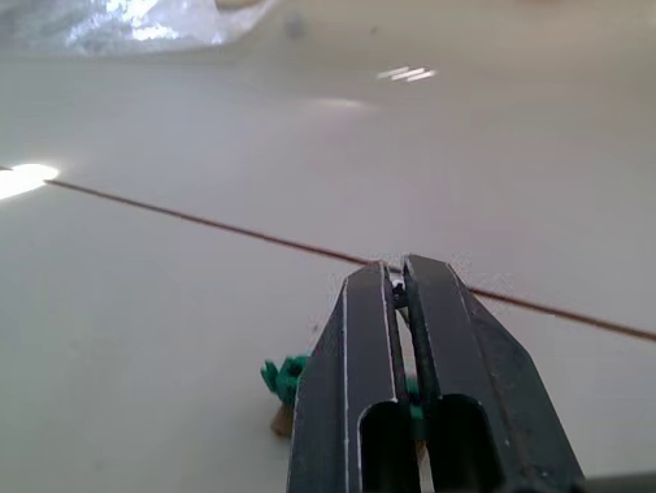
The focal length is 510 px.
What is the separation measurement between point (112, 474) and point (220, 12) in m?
0.353

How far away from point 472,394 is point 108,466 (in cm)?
11.8

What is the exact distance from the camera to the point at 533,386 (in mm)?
65

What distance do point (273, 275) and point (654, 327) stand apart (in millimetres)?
128

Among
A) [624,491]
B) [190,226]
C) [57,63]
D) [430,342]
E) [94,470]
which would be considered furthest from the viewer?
[57,63]

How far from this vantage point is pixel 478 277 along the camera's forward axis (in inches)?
6.99

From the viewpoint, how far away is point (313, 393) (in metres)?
0.067

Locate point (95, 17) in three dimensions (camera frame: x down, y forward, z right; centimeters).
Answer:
(-18.4, 41.5, -18.7)

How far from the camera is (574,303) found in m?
0.165

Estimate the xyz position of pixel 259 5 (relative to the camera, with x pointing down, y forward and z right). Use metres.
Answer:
(-0.188, 0.401, -0.054)

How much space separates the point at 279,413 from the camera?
146 mm

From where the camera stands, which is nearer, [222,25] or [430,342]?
[430,342]

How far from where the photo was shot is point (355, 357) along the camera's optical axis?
7.0 cm

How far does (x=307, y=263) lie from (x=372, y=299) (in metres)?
0.113

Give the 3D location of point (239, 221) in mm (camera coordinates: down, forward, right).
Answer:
(-10, 214, -37)

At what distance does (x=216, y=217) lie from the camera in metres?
0.217

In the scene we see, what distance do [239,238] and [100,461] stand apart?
93mm

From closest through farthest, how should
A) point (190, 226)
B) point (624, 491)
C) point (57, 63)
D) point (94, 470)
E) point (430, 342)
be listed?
point (624, 491), point (430, 342), point (94, 470), point (190, 226), point (57, 63)

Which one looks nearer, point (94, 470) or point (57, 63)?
point (94, 470)

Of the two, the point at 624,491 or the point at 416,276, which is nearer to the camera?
the point at 624,491

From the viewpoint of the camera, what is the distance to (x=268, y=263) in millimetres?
194

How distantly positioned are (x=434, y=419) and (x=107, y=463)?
0.114 meters

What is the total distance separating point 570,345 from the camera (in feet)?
0.504
